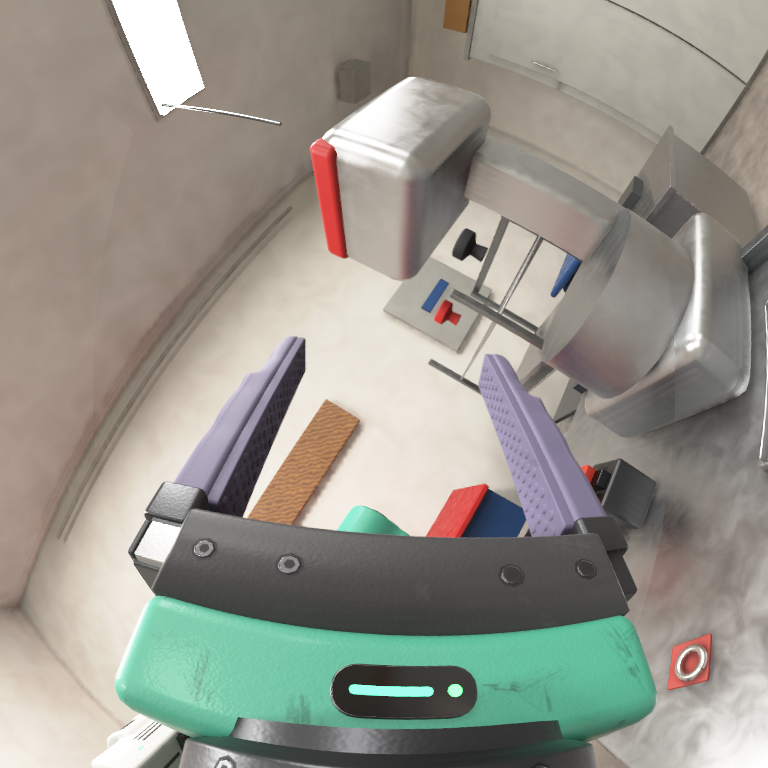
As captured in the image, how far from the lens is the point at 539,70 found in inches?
115.18

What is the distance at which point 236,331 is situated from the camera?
3431 mm

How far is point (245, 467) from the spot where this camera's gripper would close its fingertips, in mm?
91

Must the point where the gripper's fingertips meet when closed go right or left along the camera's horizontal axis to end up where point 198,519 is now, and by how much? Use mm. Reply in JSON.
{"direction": "left", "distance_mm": 38}

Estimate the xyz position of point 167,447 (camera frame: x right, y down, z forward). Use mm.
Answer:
(-2043, 599, 3055)

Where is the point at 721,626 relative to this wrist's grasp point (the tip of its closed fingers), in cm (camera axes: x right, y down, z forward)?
(43.6, 32.7, 9.4)

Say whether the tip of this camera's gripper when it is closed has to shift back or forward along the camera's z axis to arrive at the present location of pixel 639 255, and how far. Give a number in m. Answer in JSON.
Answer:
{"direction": "forward", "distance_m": 0.347}

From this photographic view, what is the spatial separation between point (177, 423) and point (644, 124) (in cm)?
593.2

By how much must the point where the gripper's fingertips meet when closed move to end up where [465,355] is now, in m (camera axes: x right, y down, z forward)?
(0.749, -0.253, 3.200)

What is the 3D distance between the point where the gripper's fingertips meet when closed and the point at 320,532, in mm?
114

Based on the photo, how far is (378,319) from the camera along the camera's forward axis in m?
3.475

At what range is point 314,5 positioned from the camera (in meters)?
2.236

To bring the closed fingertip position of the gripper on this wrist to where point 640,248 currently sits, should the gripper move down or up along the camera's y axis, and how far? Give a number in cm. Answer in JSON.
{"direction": "up", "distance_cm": 22.9}

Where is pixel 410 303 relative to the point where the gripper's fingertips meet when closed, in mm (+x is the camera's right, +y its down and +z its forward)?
(247, -753, 3287)

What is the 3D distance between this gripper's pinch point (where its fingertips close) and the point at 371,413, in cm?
303.4

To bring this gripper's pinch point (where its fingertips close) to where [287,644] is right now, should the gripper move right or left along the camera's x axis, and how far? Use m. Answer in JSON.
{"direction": "left", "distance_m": 0.018}

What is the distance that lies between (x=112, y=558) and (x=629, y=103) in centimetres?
724.4

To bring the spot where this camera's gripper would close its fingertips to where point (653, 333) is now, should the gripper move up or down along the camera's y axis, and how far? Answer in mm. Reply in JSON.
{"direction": "up", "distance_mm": 78}

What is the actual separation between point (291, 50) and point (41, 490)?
5.049m

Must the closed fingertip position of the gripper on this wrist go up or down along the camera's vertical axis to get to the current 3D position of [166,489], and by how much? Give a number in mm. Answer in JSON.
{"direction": "down", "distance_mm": 34}
